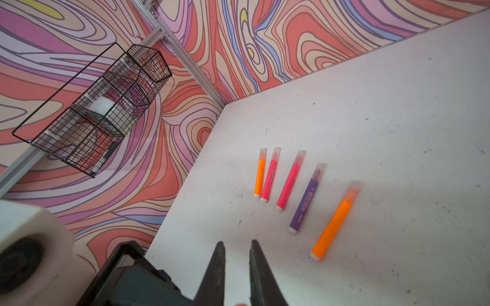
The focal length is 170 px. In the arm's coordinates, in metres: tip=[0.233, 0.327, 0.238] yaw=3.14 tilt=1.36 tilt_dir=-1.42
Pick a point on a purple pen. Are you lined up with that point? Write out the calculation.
Purple pen: at (303, 205)
Where the gripper would land if lowered vertically: below the picture
Gap right in the picture: about -0.005 m
Gap up in the picture: about 0.142 m
Picture right, in the arm's axes = (cos(yaw), sin(yaw)) = (cos(3.14), sin(3.14)) = (-1.000, 0.002)
Picture up, in the arm's axes = (-sin(yaw), cos(yaw)) = (-0.002, -1.000)
Move = gap right * picture right + gap up * picture up = -0.005 * (-1.000, 0.002) + 0.142 * (-0.002, -1.000) = (0.005, -0.142) m
Target = tip + move = (0.233, 0.327) + (0.005, -0.142) = (0.238, 0.185) m
Length of the move = sqrt(0.005^2 + (-0.142)^2) = 0.142 m
Lined up (within 0.02 m)? 0.142 >= 0.02, so no
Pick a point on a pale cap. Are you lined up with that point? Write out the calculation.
Pale cap: at (319, 170)
Where the gripper would land if lowered vertically: below the picture
Gap right in the picture: about 0.046 m
Gap up in the picture: about 0.201 m
Picture right, in the arm's axes = (cos(yaw), sin(yaw)) = (cos(3.14), sin(3.14)) = (-1.000, 0.002)
Picture up, in the arm's axes = (-sin(yaw), cos(yaw)) = (-0.002, -1.000)
Move = gap right * picture right + gap up * picture up = 0.046 * (-1.000, 0.002) + 0.201 * (-0.002, -1.000) = (-0.046, -0.201) m
Target = tip + move = (0.233, 0.327) + (-0.046, -0.201) = (0.187, 0.126) m
Length of the move = sqrt((-0.046)^2 + (-0.201)^2) = 0.206 m
Lined up (within 0.02 m)? 0.206 >= 0.02, so no
